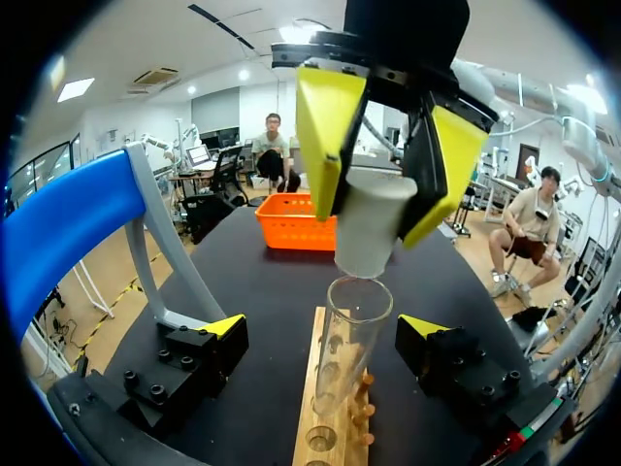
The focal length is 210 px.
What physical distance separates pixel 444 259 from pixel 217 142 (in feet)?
20.18

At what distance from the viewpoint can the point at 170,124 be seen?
146.75 inches

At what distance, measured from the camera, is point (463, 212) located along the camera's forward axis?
2689 millimetres

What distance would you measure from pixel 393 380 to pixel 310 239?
32.2 cm

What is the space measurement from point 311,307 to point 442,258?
13.76 inches

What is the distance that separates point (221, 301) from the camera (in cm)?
31.7

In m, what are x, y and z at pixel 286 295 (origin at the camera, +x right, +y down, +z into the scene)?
(-0.057, 0.091, 0.341)

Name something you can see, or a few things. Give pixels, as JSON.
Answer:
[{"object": "clear test tube", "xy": [348, 335]}, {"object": "stopper", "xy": [368, 228]}]

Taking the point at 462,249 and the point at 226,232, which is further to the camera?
the point at 462,249

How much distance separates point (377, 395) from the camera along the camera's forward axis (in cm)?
19.0

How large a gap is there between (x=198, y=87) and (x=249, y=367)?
568.6 cm

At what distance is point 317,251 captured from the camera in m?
0.46

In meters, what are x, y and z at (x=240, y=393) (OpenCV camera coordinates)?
(-0.097, 0.182, 0.185)

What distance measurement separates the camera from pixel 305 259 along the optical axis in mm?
435

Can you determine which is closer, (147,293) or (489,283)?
(147,293)

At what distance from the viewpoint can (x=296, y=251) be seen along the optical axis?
0.46m

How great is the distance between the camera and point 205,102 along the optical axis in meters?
4.17

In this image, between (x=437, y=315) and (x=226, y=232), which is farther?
(x=226, y=232)
